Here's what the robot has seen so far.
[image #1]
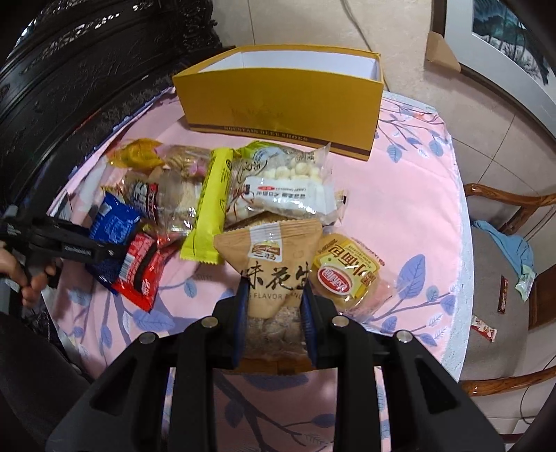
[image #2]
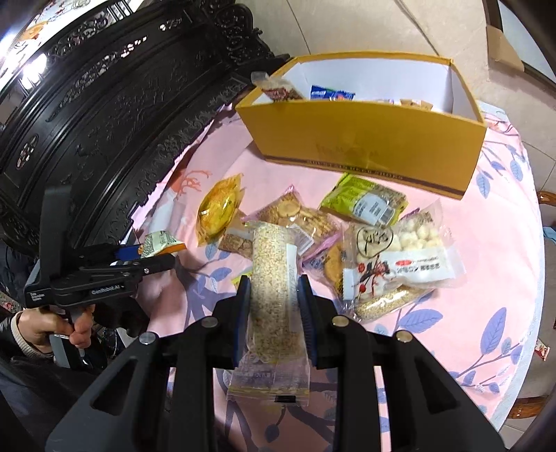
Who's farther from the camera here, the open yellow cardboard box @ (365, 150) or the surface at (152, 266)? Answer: open yellow cardboard box @ (365, 150)
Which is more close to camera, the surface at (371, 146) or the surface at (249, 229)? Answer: surface at (371, 146)
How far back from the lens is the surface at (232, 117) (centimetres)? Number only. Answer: 55.3
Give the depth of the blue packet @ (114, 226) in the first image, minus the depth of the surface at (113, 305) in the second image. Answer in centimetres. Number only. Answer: -4.1
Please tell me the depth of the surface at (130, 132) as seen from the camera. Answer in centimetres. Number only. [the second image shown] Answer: 34.5
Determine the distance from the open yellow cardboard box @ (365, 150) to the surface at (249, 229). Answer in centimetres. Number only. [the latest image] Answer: 17.9
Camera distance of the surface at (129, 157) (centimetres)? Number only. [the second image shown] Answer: 36.2
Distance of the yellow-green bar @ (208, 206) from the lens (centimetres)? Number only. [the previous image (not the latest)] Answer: 16.9
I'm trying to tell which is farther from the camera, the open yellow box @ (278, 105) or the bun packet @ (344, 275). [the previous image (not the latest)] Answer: open yellow box
